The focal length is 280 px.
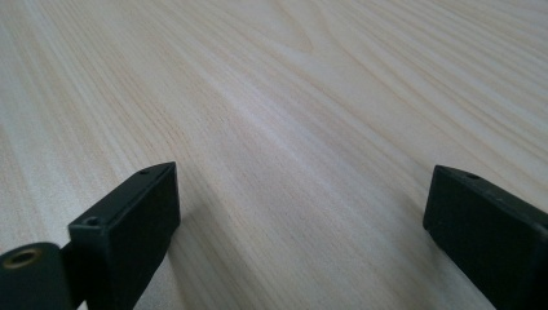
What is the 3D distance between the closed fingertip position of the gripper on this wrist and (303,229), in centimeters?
2.2

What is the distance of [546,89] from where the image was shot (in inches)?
5.00

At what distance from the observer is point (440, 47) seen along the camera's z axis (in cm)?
14.0

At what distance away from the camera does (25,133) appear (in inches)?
4.70

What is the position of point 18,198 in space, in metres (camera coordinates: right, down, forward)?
(-0.097, 0.016, 0.106)

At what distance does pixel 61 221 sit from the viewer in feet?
0.333

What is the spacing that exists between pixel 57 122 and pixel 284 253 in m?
0.113

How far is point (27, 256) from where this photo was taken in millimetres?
49

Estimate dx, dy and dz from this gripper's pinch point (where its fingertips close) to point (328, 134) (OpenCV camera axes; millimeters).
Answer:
(14, -17, 5)

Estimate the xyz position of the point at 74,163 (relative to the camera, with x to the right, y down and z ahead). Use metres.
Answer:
(-0.080, 0.003, 0.112)

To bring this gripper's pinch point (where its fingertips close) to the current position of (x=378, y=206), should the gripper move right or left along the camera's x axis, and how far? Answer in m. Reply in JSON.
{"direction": "right", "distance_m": 0.030}

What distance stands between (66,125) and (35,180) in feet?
0.084

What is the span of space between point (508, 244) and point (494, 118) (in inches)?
3.15

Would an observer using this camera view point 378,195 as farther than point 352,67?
No

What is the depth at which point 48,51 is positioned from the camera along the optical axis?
0.468 ft

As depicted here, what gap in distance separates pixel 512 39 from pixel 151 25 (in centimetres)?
18.8

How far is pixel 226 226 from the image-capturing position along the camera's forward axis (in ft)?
0.328

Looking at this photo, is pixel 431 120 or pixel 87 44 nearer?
pixel 431 120

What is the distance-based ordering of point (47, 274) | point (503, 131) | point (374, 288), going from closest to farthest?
point (47, 274) → point (374, 288) → point (503, 131)

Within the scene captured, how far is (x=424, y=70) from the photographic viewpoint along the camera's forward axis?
0.133m

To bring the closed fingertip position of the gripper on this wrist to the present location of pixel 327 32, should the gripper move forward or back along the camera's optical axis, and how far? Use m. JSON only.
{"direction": "forward", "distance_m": 0.033}

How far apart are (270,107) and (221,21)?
0.064 m

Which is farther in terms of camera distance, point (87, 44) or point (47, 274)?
point (87, 44)

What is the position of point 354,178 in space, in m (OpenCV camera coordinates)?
(0.031, 0.009, 0.108)

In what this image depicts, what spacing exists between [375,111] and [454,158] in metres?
0.036

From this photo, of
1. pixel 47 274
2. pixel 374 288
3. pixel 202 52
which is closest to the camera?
pixel 47 274

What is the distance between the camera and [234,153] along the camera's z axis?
0.113 m
